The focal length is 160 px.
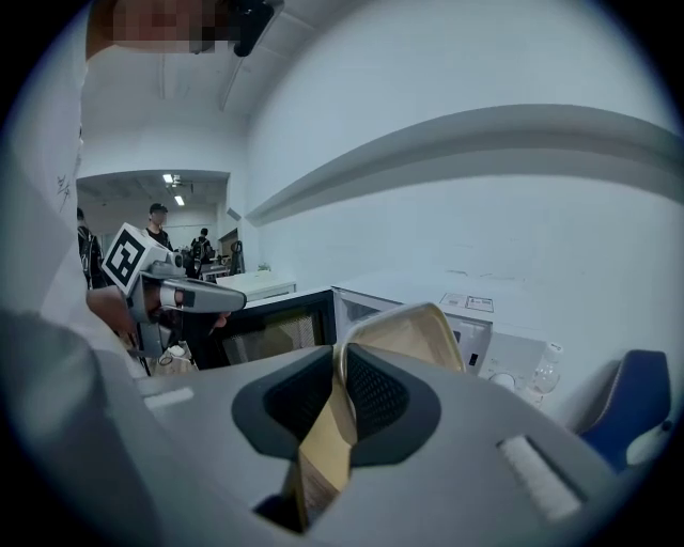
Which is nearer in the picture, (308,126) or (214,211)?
(308,126)

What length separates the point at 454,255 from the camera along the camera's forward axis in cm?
52.4

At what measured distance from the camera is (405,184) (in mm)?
618

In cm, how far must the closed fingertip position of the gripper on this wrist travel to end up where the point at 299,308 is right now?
27.4

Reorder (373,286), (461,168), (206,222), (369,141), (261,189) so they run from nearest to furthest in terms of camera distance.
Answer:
(373,286) < (461,168) < (369,141) < (261,189) < (206,222)

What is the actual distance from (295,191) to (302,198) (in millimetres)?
76

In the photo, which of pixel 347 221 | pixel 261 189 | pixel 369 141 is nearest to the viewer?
pixel 369 141

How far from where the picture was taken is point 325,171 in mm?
817

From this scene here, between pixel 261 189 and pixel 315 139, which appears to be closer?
pixel 315 139

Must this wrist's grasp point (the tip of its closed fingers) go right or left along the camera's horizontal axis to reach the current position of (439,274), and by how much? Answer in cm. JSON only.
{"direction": "right", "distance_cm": 36.6}

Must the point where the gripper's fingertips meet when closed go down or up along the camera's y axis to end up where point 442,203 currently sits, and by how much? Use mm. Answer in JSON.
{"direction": "up", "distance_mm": 303}

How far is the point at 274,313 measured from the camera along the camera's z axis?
33.1 centimetres

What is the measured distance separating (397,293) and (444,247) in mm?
366

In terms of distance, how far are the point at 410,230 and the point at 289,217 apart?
3.631ft

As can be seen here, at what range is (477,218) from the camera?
17.63 inches

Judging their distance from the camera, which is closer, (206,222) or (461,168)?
(461,168)

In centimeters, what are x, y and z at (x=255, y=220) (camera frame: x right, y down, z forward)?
(-121.7, -69.8, 208.2)

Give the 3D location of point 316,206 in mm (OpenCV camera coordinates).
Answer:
(-173, -437, 1068)

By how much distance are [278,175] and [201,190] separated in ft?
14.887

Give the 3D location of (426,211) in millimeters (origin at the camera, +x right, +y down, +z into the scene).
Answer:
(336, -233, 575)

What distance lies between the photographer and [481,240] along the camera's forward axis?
0.449m

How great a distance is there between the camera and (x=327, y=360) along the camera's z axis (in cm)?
9.7

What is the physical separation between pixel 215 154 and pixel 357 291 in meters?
2.844

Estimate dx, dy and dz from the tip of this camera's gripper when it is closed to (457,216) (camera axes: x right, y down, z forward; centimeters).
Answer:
(42.7, -24.6, 38.8)

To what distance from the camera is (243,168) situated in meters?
1.923

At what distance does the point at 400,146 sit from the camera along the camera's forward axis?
552mm
